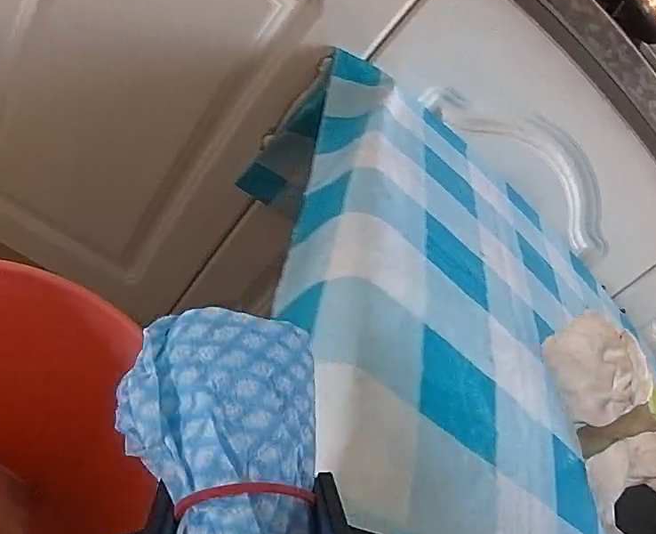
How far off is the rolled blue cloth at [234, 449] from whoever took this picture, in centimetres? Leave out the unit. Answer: 9.5
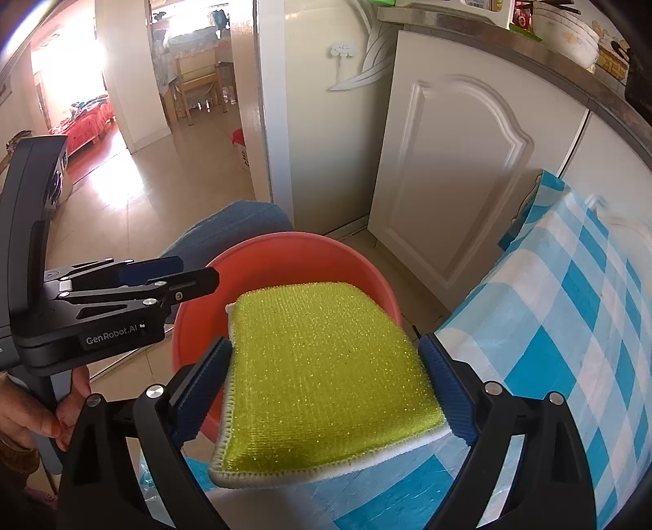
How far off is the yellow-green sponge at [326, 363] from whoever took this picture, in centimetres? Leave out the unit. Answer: 10.0
